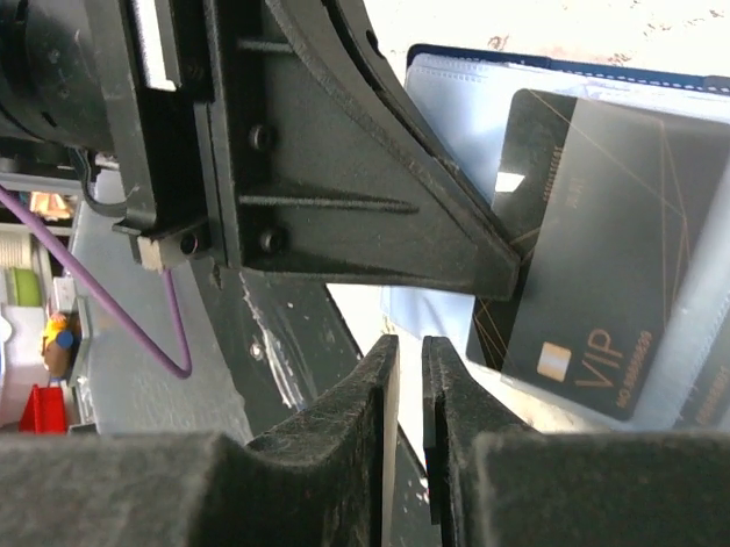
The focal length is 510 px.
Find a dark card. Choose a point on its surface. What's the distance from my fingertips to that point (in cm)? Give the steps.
Where the fingertips would meet: pixel (413, 344), depth ≈ 14.9 cm
Dark card: pixel (612, 168), depth ≈ 13.2 cm
Ahead = object depth − fingertip depth = 13.2 − 14.9 = -1.7 cm
Right of the fingertips ≈ 5.3 cm
Down from the fingertips ≈ -4.8 cm
Total distance = √(ahead² + right² + down²) = √((-1.7)² + 5.3² + (-4.8)²) = 7.3 cm
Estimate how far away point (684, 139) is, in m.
0.121
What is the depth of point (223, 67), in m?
0.121
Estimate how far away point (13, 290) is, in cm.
194.2
